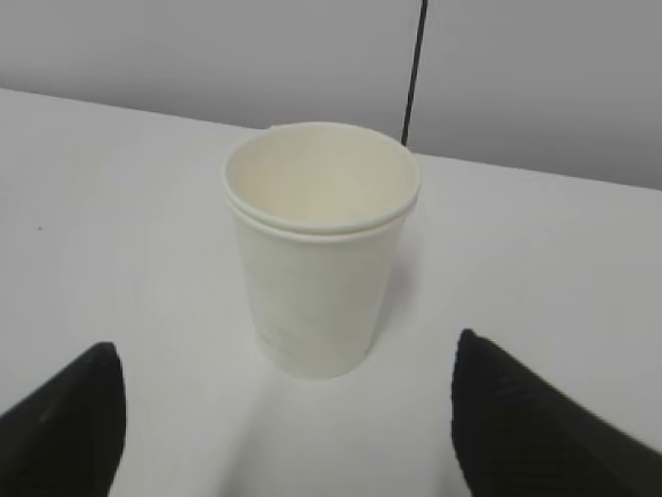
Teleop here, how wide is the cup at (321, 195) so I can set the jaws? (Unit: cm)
About 6.2 cm.
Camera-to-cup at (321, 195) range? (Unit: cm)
About 24.6 cm.
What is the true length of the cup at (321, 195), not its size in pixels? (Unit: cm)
About 10.2 cm.
